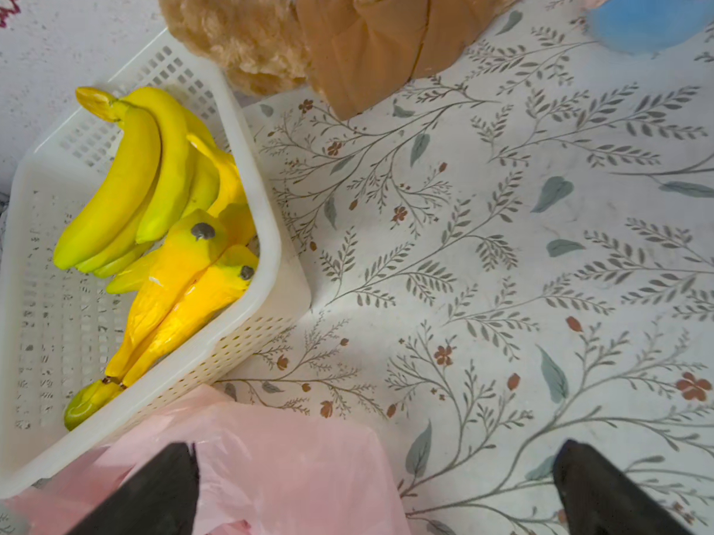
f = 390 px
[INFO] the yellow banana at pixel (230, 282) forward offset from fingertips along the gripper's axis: 0.144 meters
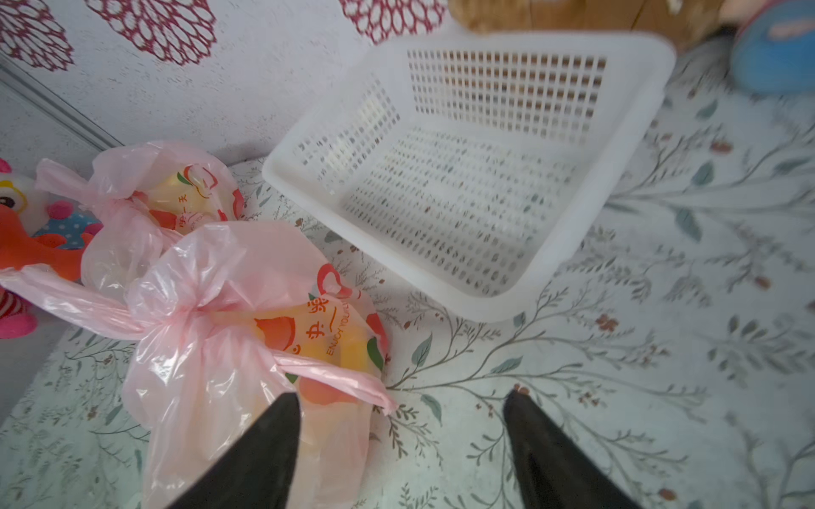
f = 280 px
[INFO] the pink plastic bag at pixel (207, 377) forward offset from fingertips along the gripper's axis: 0.076 meters
